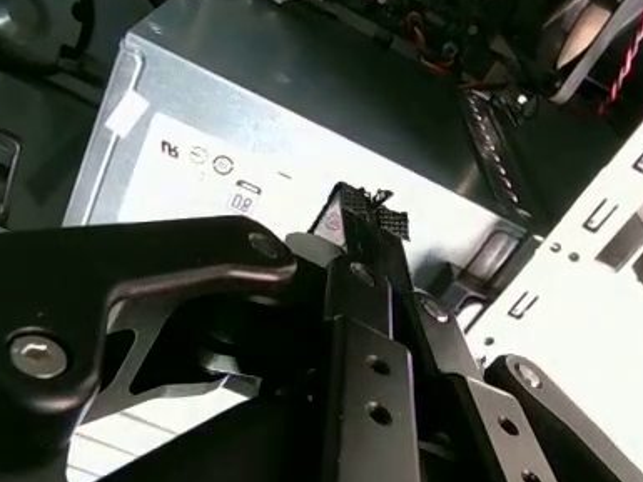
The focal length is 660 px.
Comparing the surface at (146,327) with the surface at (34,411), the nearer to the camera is the surface at (34,411).
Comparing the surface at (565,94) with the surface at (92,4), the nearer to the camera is the surface at (565,94).
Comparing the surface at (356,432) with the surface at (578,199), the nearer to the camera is the surface at (356,432).
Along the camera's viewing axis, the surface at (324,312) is 11.0 centimeters out.
